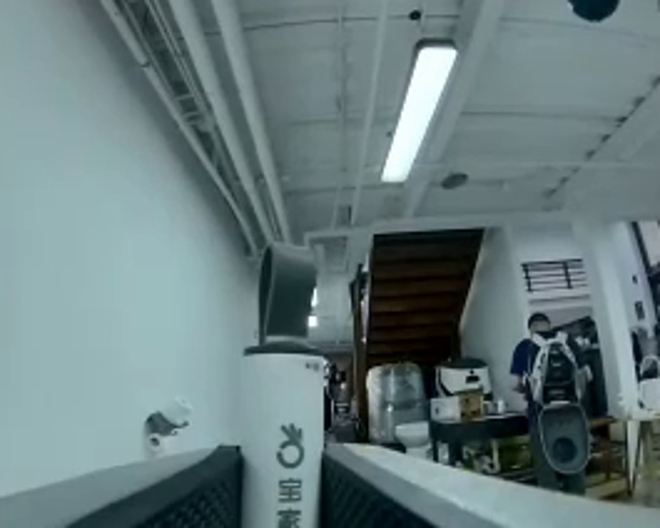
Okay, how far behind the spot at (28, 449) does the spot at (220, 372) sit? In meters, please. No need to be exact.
1.9

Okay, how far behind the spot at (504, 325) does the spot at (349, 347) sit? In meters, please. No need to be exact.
0.8

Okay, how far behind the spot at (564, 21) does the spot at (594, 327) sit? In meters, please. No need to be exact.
1.9

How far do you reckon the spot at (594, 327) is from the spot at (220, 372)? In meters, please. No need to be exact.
3.9

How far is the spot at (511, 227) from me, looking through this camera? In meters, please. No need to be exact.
3.9

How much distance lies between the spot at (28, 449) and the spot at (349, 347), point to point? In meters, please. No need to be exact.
4.1

